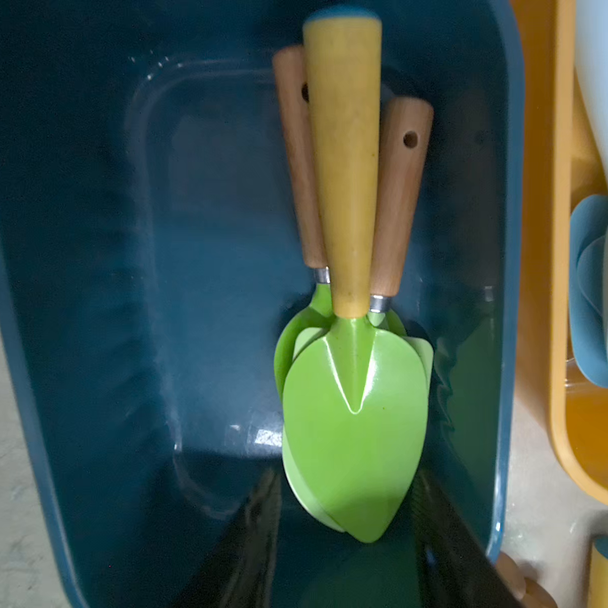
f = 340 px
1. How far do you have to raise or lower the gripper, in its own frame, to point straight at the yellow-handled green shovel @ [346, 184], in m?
Up: 0.07 metres.
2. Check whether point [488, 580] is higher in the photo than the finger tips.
No.
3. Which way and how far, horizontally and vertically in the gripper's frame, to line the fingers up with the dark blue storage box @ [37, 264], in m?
Left: 0.10 metres and up: 0.05 metres.
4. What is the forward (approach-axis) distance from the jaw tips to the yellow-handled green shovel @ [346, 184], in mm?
61 millimetres.
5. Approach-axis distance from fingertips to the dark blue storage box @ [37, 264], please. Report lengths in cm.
4 centimetres.
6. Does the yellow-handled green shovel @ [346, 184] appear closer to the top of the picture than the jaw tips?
Yes.
